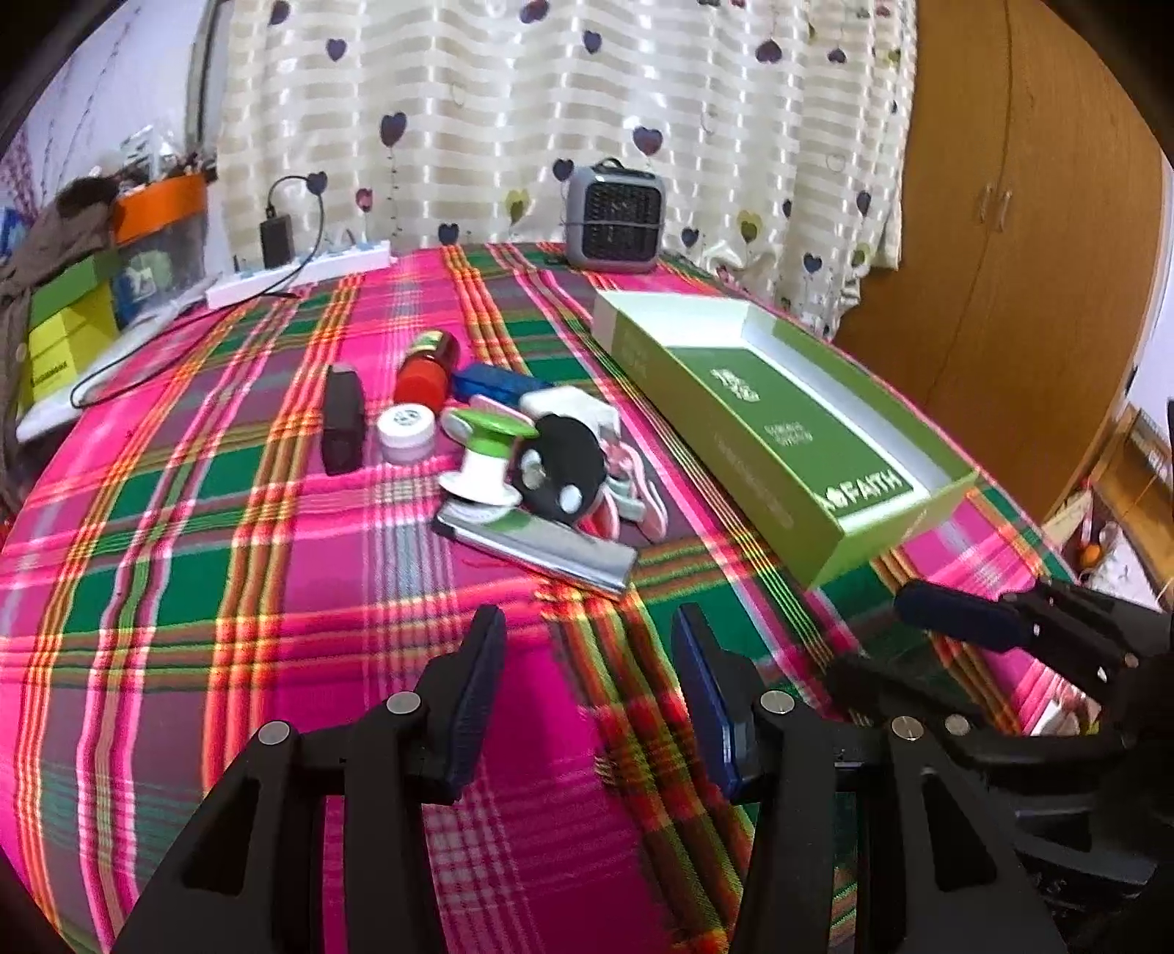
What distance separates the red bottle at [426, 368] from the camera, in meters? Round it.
0.21 meters
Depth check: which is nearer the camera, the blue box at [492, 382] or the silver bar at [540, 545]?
The silver bar
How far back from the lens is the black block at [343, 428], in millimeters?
175 millimeters
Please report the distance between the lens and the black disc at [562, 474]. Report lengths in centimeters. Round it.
17 centimeters
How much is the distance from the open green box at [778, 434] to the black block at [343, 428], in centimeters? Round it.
23 centimeters
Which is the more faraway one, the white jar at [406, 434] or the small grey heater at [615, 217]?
The small grey heater
